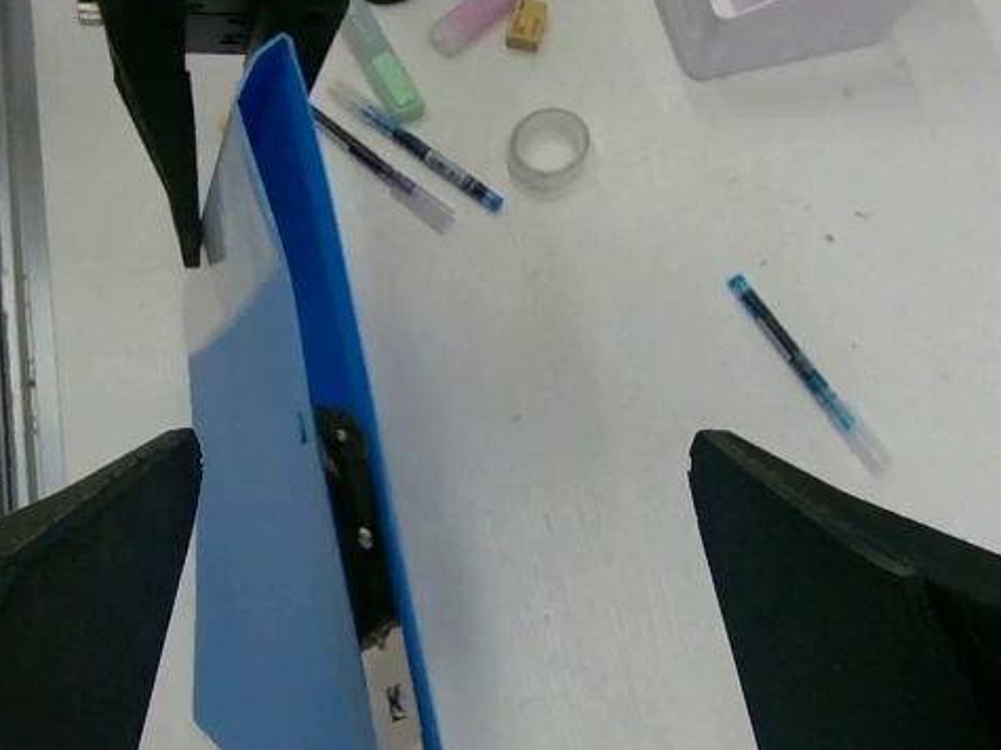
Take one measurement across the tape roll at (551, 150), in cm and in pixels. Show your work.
Physical size ≈ 5.4 cm
Edge pixels: (548, 108), (548, 190)
Size in pixels = 190 − 108 = 82 px
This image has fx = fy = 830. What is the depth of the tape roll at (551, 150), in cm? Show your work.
Distance from the camera = focal length × physical size ÷ size in pixels = 830 × 5.4 ÷ 82 = 54.7 cm
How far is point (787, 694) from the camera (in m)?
0.11
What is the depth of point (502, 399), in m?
0.49
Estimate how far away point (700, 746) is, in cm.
43.9
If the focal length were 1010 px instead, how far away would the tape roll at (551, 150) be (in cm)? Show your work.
Distance from the camera = focal length × physical size ÷ size in pixels = 1010 × 5.4 ÷ 82 = 66.5 cm
